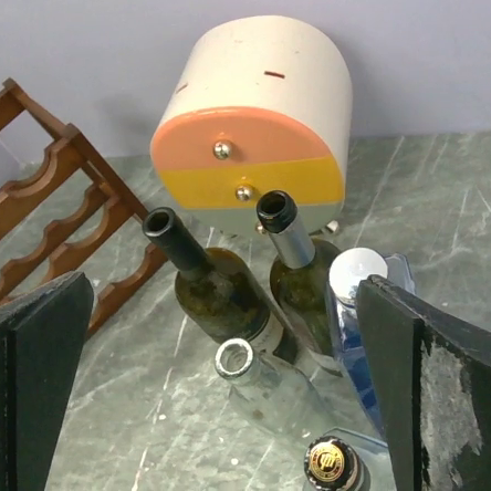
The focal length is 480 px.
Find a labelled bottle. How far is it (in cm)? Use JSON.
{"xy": [225, 302], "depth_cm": 43.6}
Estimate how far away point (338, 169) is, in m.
0.53
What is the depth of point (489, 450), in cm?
7.0
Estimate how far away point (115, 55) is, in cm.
73.7
